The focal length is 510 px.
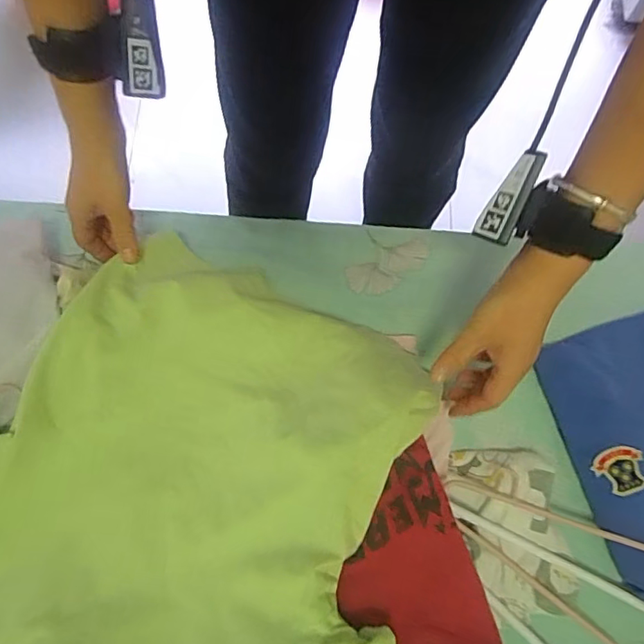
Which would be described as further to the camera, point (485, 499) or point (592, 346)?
point (592, 346)

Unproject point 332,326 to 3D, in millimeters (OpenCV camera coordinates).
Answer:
(9, 7, 494)

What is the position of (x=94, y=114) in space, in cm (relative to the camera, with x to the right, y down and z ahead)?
(-19.1, -17.0, 44.2)

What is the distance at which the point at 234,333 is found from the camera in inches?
19.69

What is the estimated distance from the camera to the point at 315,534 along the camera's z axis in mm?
413

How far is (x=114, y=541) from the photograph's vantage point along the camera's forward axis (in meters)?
0.431

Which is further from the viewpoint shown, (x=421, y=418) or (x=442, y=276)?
(x=442, y=276)

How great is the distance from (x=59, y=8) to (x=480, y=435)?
50.9 centimetres

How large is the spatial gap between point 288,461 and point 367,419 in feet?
0.269

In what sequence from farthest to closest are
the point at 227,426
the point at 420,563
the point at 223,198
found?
the point at 223,198
the point at 227,426
the point at 420,563

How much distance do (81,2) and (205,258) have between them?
239 mm

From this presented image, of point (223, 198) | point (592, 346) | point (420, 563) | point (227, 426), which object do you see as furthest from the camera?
point (223, 198)

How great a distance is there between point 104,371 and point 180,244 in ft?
0.547

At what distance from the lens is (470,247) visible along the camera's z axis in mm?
589

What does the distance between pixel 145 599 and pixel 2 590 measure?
122 mm

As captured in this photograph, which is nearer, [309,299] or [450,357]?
[450,357]

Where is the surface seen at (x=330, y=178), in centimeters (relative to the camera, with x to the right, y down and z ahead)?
(1.1, -24.6, 95.4)

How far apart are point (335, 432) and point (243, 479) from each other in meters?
0.097

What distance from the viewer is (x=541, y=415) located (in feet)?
1.749

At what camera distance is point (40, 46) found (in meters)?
0.398

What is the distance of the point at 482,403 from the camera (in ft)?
1.474

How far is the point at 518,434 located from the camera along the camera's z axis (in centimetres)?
52.5

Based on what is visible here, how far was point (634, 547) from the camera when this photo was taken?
0.482 metres
